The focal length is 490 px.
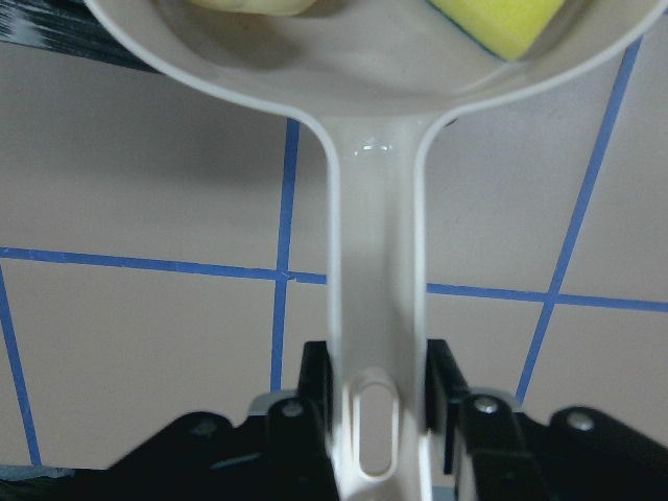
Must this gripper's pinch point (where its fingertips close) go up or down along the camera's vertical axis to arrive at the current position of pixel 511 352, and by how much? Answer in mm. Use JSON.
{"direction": "down", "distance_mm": 58}

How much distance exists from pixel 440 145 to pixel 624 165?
0.15 metres

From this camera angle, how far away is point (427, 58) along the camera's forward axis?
0.20 metres

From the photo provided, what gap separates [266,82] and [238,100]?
5.1 cm

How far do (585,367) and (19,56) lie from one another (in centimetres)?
53.6

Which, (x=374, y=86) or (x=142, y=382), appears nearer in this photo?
(x=374, y=86)

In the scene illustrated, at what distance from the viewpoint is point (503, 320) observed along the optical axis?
44.1 centimetres

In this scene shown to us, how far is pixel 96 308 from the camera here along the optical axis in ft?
1.38

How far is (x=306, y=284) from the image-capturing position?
418 millimetres

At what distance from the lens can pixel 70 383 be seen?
1.480 feet

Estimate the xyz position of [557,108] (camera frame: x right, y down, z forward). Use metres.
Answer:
(0.162, -0.106, 0.366)

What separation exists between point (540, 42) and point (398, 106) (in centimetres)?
6.2

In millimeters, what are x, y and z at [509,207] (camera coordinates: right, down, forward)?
(136, -34, 397)

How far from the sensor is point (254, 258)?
406 mm

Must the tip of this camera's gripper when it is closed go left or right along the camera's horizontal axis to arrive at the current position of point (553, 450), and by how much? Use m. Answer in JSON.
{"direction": "right", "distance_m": 0.032}

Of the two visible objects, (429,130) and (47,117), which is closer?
(429,130)

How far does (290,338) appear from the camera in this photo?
0.44 m

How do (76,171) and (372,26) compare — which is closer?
(372,26)

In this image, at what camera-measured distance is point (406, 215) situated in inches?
5.93

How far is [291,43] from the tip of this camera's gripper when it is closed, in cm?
13.1

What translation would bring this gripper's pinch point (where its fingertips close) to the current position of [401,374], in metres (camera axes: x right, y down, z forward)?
(0.007, 0.000, -0.010)

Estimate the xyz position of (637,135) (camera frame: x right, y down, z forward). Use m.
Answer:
(0.228, -0.088, 0.377)

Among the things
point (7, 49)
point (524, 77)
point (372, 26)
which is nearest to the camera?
point (524, 77)

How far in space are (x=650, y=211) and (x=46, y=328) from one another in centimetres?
52.5

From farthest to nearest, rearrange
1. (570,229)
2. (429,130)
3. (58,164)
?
1. (570,229)
2. (58,164)
3. (429,130)

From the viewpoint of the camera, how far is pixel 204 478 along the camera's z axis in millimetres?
95

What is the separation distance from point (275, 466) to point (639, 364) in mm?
492
